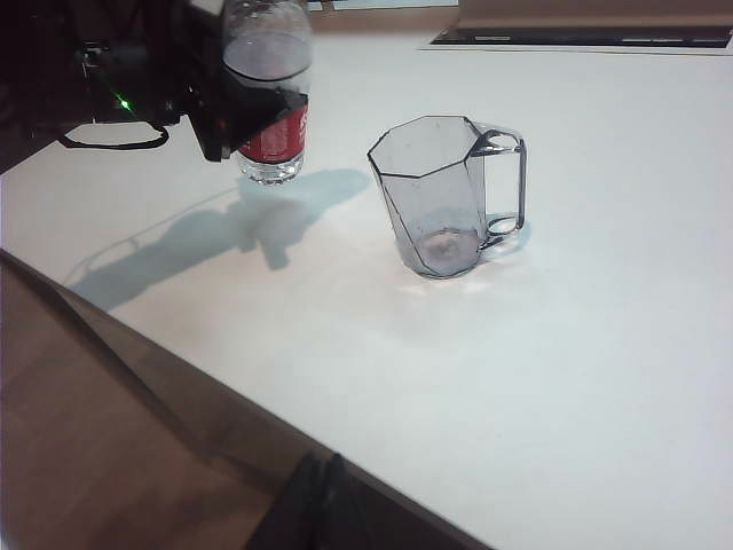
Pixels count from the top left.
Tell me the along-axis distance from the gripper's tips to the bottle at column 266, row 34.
Around 0.344 metres forward.

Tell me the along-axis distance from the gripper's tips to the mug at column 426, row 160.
Around 0.325 metres forward.

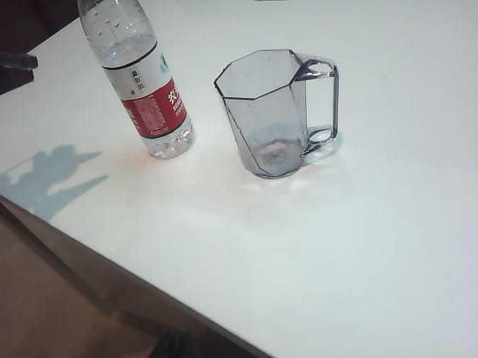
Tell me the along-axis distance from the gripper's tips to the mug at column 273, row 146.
Around 0.272 metres forward.

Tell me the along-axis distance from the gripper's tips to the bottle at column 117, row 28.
Around 0.322 metres forward.

